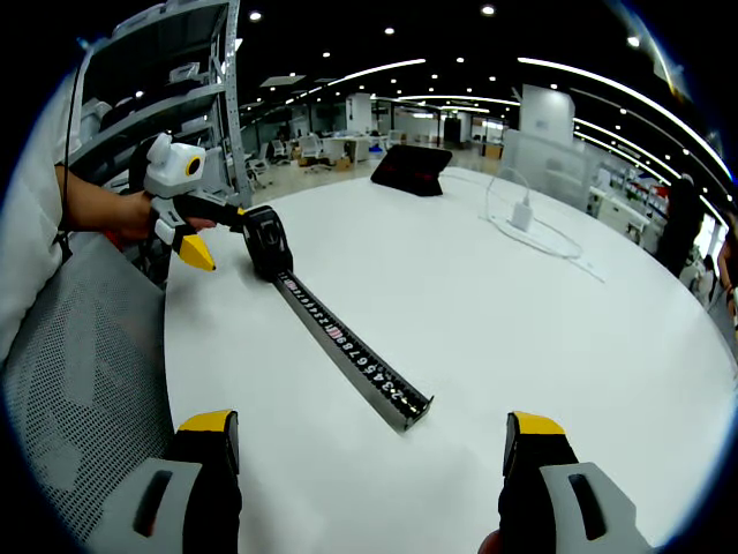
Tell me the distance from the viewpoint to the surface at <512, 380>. Roughly 0.177 m
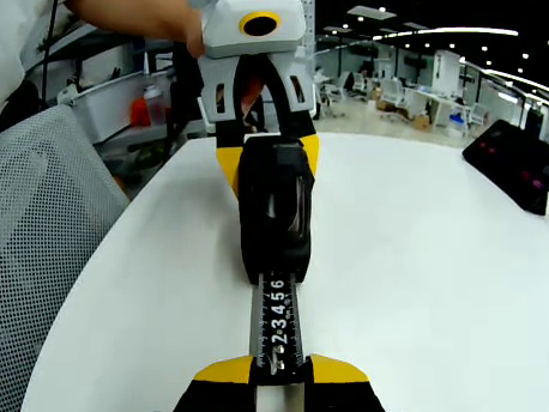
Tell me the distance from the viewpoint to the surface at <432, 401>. Roughly 0.086 m
